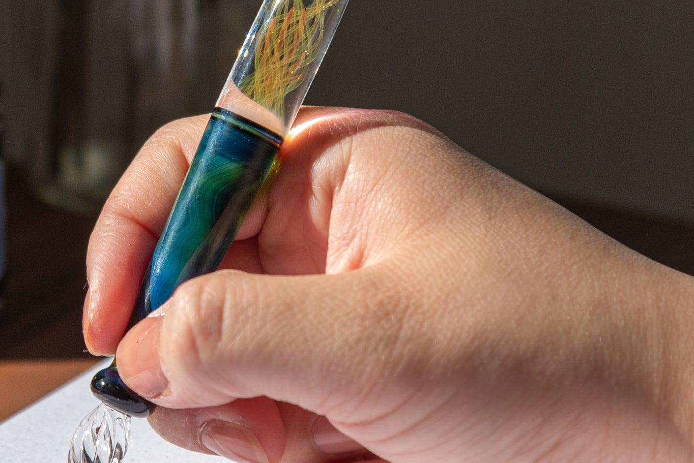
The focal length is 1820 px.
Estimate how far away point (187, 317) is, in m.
0.287
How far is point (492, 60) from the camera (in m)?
0.512
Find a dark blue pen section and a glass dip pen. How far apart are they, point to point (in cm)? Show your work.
Dark blue pen section: at (199, 226), depth ≈ 30.7 cm
Glass dip pen: at (249, 125), depth ≈ 30.6 cm
Offset in the image plane ≈ 1.9 cm
Depth offset = 30.7 − 30.6 = 0.1 cm
Total distance = √(offset in the image plane² + depth offset²) = √(1.9² + 0.1²) = 1.9 cm
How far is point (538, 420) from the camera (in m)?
0.288
